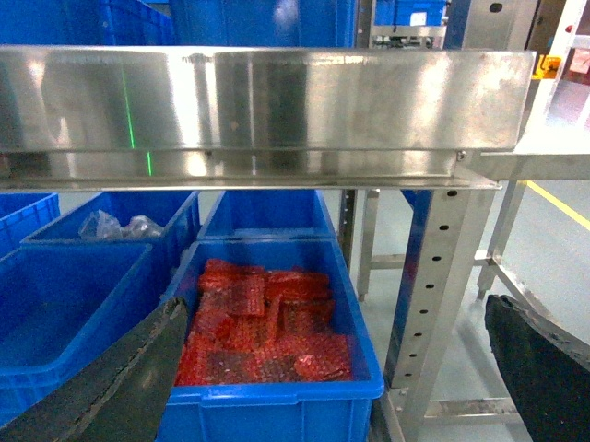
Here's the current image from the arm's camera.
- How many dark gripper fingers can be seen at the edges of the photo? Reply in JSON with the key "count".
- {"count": 2}
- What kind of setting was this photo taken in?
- An industrial or warehouse-like workspace
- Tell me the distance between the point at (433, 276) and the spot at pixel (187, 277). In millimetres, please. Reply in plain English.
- Straight-line distance, the point at (433, 276) to the spot at pixel (187, 277): 486 mm.
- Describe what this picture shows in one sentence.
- Two dark gripper fingers point toward a blue bin holding red mesh-like material, beneath a shiny metal structure with a post full of holes.
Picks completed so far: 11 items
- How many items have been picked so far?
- So far, 11 items have been picked.
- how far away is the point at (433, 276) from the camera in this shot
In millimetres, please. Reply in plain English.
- The camera is separated from the point at (433, 276) by 521 mm.
